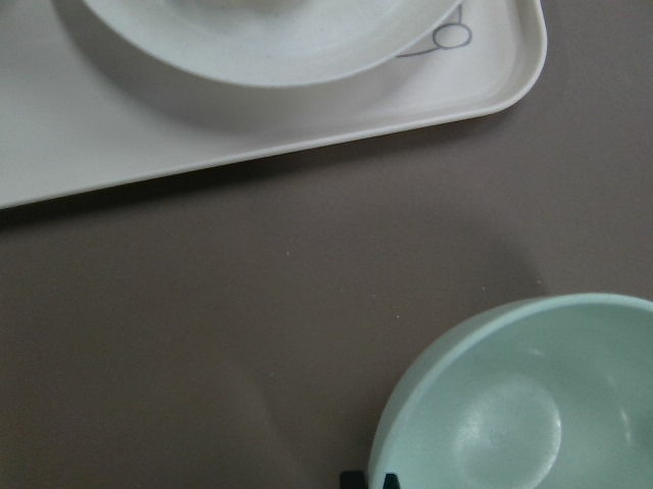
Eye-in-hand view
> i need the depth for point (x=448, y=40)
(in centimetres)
Approximately 21.9 centimetres.
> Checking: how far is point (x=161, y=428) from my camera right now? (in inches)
Approximately 8.2 inches.
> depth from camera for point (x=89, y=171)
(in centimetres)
Approximately 20.7 centimetres.
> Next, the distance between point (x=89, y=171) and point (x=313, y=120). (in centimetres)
Approximately 10.2 centimetres.
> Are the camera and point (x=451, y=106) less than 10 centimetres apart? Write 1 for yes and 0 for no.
0
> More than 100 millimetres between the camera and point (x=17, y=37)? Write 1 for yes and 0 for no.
1
